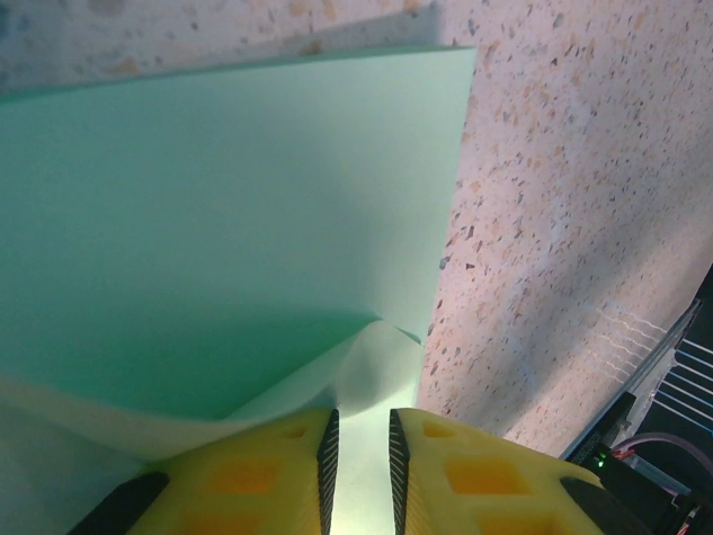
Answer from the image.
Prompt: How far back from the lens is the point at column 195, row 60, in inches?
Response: The point at column 195, row 60 sits about 1.8 in away.

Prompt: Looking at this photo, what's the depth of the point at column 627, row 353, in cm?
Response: The point at column 627, row 353 sits about 32.6 cm away.

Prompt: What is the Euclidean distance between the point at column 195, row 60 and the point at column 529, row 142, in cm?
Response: Best guess: 8.0 cm.

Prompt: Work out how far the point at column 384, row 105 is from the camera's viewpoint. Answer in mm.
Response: Its depth is about 65 mm.

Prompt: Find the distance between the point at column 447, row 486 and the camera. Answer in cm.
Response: Roughly 6.1 cm from the viewpoint.

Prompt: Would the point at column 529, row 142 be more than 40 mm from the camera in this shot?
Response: Yes.

